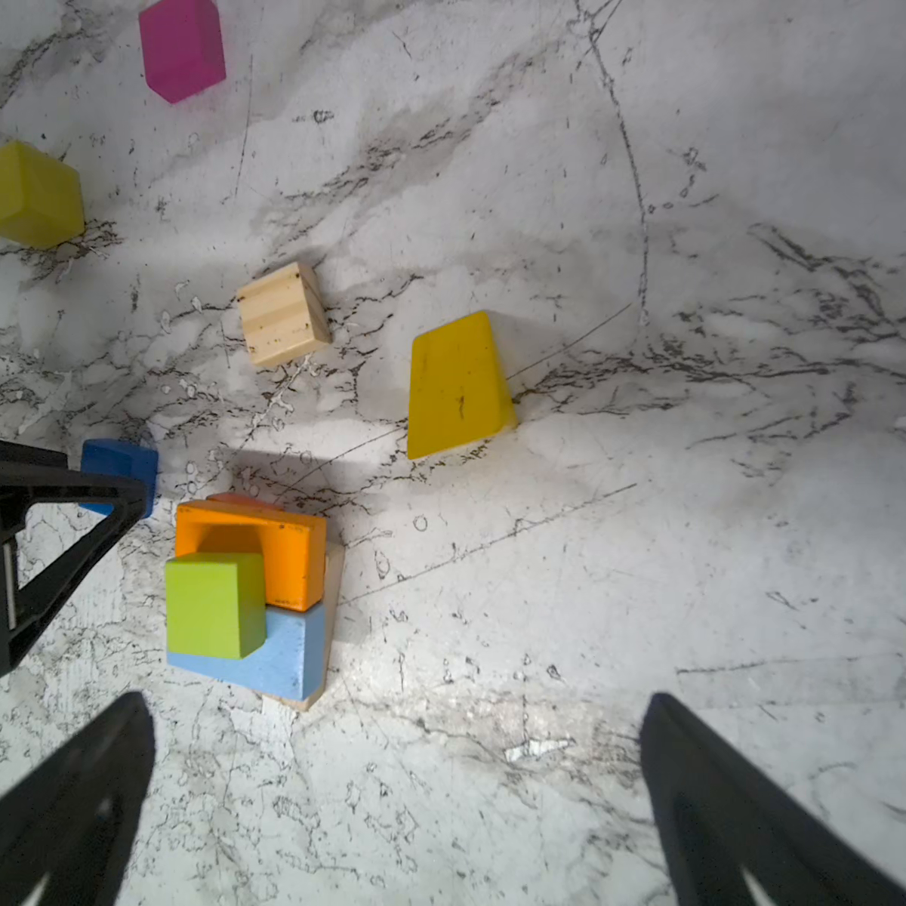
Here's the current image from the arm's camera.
Looking at the image, how far left or right of the fingertips is the green cube seen at (x=214, y=605)? Round it.
Left by 6 centimetres
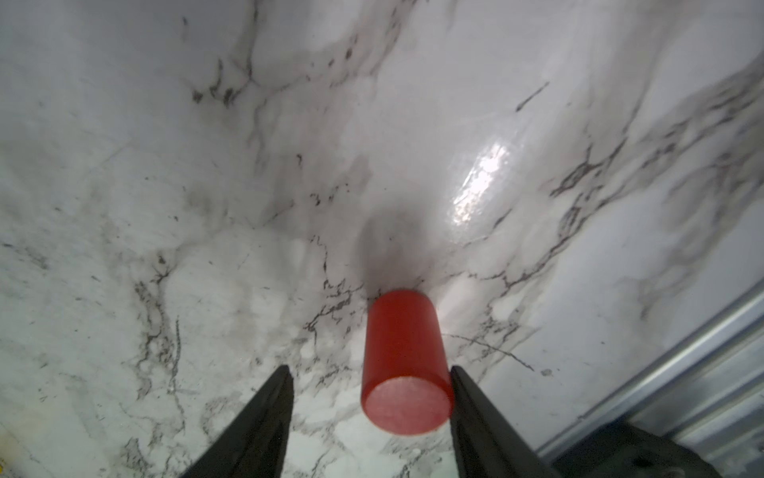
Looking at the image, how far left or right of the fingertips is the red cylinder seen at (x=405, y=363)? Round it.
Right by 1 centimetre
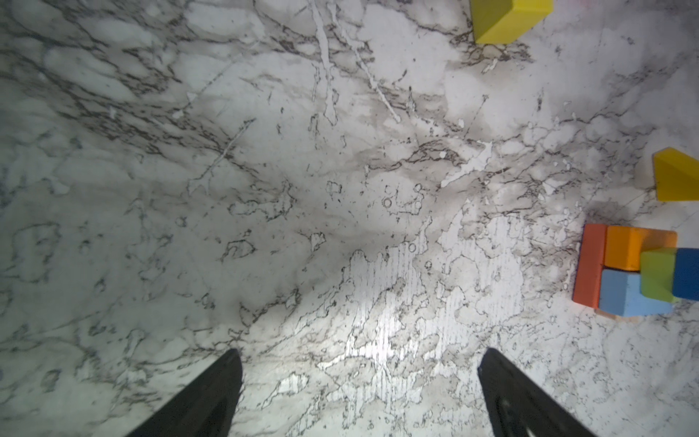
Looking at the image, how far left or right of the fingertips is the tower seen at (x=624, y=272)? Round it.
Right by 19 centimetres
